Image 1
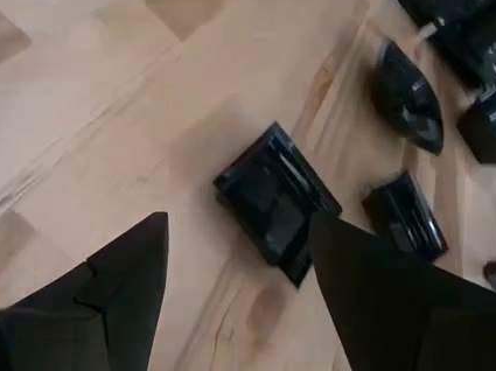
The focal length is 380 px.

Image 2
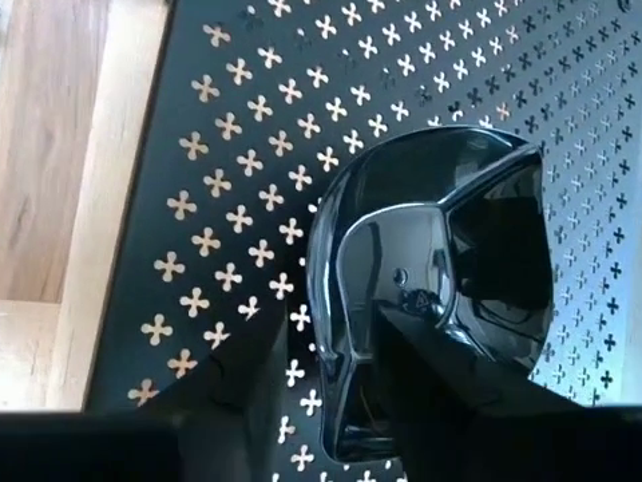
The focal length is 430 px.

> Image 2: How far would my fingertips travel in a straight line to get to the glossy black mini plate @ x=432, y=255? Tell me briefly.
36 millimetres in a straight line.
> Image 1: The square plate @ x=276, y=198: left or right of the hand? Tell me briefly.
Looks like right.
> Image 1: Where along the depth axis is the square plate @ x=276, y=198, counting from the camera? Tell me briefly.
Around 184 millimetres.
